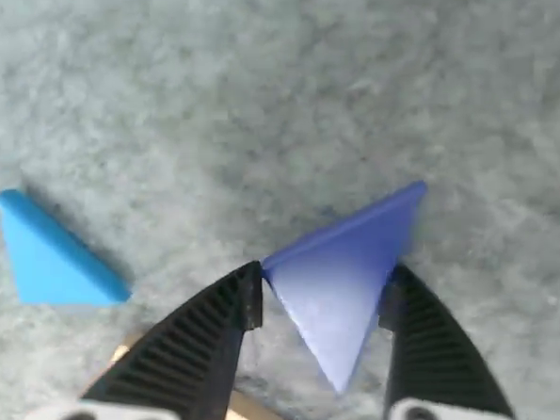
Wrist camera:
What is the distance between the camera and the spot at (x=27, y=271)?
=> 12.9 cm from the camera.
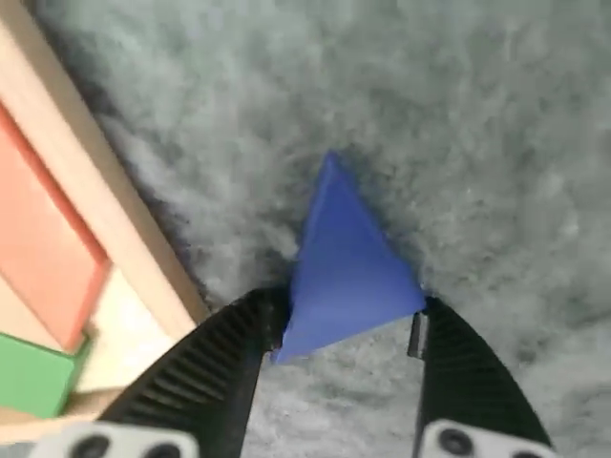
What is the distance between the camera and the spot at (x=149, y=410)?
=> 8.0 cm from the camera.
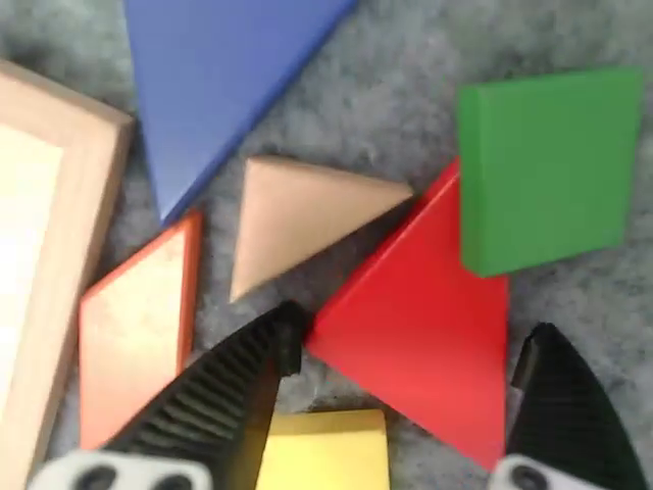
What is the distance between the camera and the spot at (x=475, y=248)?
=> 9.2 cm from the camera.
